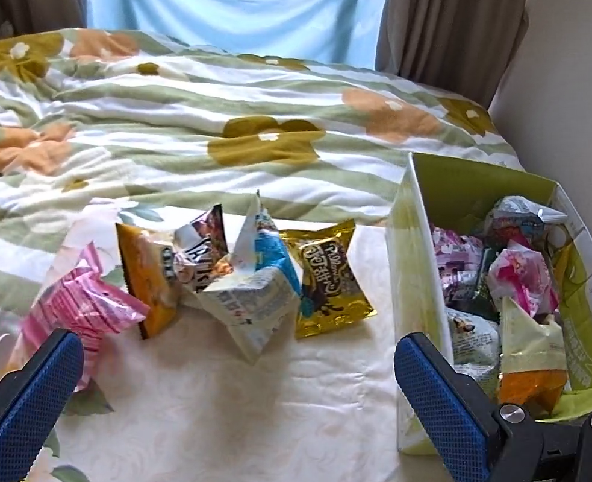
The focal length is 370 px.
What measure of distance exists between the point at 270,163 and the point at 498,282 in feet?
1.873

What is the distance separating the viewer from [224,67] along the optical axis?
3.477ft

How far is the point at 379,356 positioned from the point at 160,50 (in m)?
1.216

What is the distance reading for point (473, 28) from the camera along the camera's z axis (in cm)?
118.0

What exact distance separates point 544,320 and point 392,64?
1296mm

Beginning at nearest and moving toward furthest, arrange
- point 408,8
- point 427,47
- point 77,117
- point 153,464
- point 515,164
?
point 153,464, point 77,117, point 515,164, point 408,8, point 427,47

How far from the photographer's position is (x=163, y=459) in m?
0.273

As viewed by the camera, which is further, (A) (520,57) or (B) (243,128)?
(A) (520,57)

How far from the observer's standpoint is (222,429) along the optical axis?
303 millimetres

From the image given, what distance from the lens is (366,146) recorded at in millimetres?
925

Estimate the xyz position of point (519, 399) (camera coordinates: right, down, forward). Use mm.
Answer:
(192, 131, 250)

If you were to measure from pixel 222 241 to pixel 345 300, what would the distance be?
0.143 meters

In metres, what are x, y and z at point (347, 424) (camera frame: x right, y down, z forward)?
(0.054, 0.175, 0.324)

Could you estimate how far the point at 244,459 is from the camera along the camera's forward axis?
28.8 cm

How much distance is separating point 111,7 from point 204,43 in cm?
45.4

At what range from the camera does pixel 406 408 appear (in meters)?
0.312

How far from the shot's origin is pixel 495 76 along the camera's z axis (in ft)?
4.155

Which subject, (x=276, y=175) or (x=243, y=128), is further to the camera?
(x=243, y=128)

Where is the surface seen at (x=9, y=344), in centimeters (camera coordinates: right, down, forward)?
(-28.5, 11.0, 28.4)

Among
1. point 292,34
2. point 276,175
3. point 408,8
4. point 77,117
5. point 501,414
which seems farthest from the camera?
point 292,34

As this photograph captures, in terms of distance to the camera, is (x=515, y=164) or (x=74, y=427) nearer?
(x=74, y=427)

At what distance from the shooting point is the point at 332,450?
1.003 feet

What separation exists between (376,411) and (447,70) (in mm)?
1467
